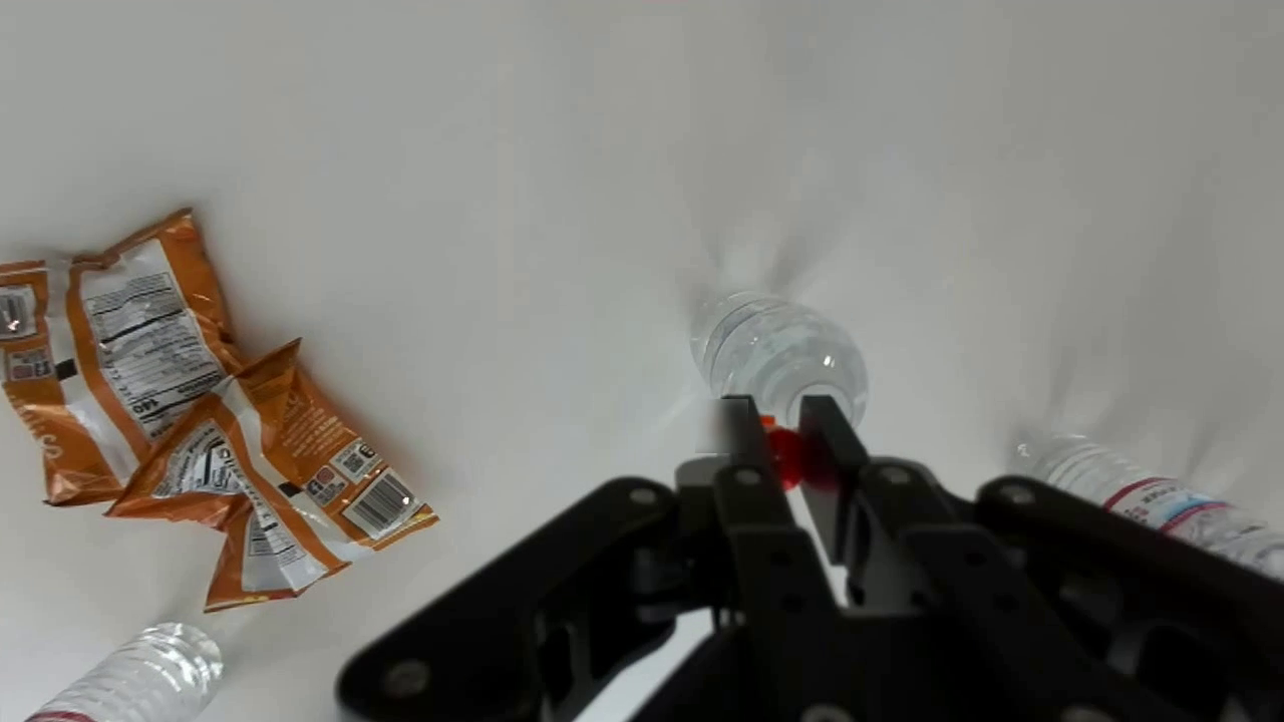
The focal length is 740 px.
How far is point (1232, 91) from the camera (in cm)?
42.4
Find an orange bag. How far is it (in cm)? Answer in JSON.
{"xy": [261, 444], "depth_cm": 41.3}
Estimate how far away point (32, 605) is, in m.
0.478
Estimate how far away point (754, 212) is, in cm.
43.6
